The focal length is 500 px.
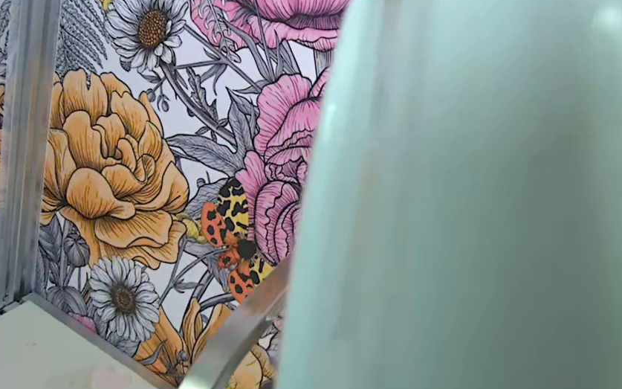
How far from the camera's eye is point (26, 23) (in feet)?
2.095

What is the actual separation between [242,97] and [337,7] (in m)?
0.151

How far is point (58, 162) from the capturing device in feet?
2.393

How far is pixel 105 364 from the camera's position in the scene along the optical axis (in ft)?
2.344

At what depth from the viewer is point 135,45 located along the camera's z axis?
0.619m

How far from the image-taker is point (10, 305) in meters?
0.774

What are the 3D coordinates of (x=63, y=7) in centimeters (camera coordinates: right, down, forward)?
(-33.0, -23.6, 65.0)

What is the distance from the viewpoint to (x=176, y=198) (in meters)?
0.653

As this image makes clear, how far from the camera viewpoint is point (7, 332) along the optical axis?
71.7 centimetres

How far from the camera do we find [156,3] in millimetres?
589

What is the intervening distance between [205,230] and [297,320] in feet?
1.862

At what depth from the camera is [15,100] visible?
678 mm

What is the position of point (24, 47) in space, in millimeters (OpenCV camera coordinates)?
(-379, -184, 651)

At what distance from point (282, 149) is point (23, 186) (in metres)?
0.419

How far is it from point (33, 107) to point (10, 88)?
3.7cm

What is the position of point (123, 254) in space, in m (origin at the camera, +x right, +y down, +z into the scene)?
(-0.259, 0.073, 0.720)
